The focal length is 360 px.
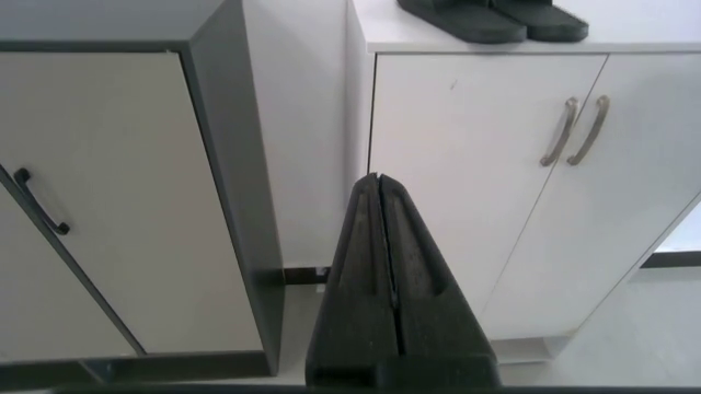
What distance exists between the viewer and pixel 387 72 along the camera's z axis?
0.353 metres

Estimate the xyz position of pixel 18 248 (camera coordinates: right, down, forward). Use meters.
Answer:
(-0.446, 0.062, 0.475)

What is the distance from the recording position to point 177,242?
491 millimetres

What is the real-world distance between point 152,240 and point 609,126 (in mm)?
595

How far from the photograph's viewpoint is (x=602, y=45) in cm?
35.2

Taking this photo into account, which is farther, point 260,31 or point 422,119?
point 260,31

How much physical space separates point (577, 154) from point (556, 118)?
0.205 ft

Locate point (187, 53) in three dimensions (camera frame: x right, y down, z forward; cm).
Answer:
(-15.1, -13.9, 32.9)

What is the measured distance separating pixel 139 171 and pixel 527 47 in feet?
1.423

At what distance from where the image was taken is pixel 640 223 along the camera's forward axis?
548mm

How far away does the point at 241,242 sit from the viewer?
51.1cm

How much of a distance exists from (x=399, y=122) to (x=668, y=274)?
1093 millimetres

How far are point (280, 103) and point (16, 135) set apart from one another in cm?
35.7

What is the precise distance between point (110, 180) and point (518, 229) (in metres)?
0.552

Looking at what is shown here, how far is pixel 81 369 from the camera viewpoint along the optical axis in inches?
29.45

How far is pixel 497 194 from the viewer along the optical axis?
0.483m

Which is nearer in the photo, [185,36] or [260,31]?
[185,36]

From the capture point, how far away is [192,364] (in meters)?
0.769

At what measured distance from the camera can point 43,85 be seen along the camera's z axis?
33.6 centimetres

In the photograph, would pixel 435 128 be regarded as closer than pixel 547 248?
Yes

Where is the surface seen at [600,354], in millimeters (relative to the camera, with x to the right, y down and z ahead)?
(603, 365, 853)
